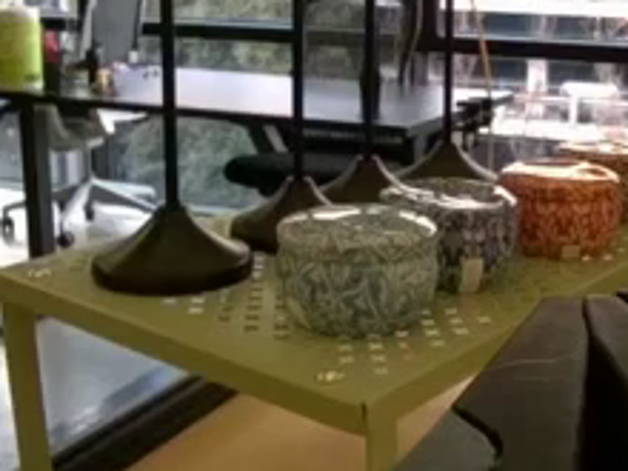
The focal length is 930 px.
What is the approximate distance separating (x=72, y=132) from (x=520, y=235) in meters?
3.483

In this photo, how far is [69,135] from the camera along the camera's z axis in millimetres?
3745

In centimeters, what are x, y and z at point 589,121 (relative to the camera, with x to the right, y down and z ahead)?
(103.7, -42.7, 335.0)

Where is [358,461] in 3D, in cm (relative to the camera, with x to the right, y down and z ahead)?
(2.8, 13.0, 54.6)

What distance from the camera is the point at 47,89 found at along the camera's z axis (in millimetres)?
2544

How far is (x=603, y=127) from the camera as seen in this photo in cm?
333.0

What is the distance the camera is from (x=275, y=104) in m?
2.359

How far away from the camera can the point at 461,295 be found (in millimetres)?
385

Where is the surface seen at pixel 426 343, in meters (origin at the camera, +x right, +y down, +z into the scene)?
(0.043, 0.040, 0.343)

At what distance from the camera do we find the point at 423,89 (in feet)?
8.481

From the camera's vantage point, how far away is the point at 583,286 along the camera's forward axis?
40.0 cm

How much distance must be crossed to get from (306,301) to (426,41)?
326.2 centimetres

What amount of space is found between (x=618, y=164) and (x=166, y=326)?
0.843 ft

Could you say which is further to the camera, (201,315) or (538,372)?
(201,315)

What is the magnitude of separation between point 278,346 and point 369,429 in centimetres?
5.7

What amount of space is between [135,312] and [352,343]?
9.2cm

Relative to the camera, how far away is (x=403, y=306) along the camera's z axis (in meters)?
0.344

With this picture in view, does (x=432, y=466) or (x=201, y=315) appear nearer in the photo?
(x=432, y=466)

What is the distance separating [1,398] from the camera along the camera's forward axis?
2.648m

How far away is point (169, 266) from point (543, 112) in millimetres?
3199
